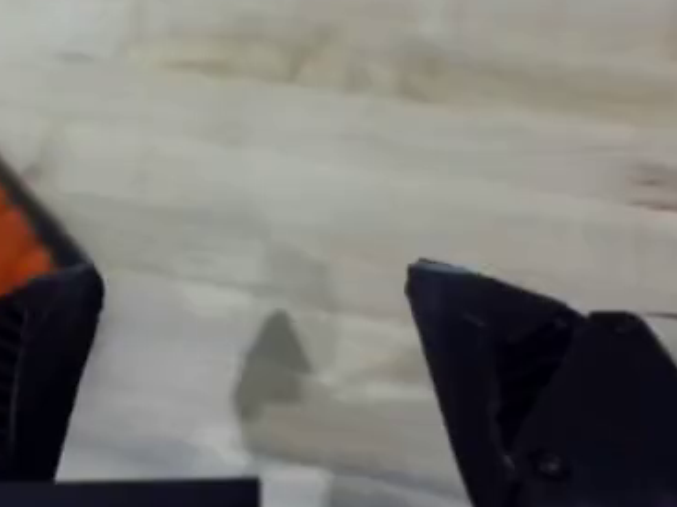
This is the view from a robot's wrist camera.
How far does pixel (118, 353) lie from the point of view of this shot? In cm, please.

40.0 centimetres

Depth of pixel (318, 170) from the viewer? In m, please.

0.414 metres

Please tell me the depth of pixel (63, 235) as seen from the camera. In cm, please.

41.3 centimetres

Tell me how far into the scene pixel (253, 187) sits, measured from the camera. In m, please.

0.414 metres

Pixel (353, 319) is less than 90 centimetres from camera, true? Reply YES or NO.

YES

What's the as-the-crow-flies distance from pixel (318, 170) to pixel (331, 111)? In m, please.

0.039 metres

